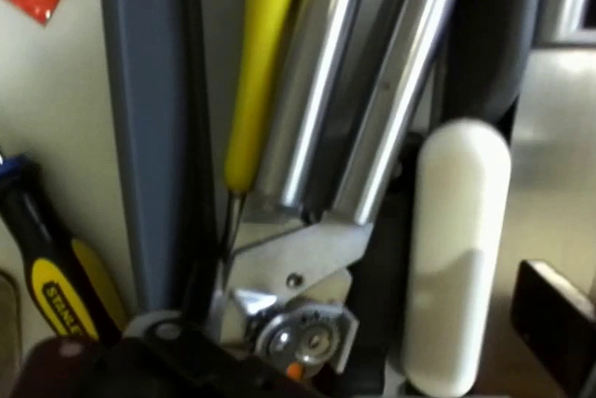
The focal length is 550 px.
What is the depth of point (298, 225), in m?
0.182
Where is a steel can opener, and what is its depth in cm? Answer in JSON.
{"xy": [296, 248], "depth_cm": 18.2}
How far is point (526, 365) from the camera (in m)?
0.218
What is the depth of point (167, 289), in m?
0.198
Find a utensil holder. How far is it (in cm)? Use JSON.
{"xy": [148, 136], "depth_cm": 17.2}
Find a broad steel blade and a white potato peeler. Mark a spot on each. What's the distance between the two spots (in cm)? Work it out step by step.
Broad steel blade: at (580, 121), depth ≈ 17.7 cm
White potato peeler: at (456, 261), depth ≈ 18.0 cm
Gap across the image ≈ 6.0 cm
Depth gap = 18.0 − 17.7 = 0.3 cm
Distance = √(gap across the image² + depth gap²) = √(6.0² + 0.3²) = 6.0 cm
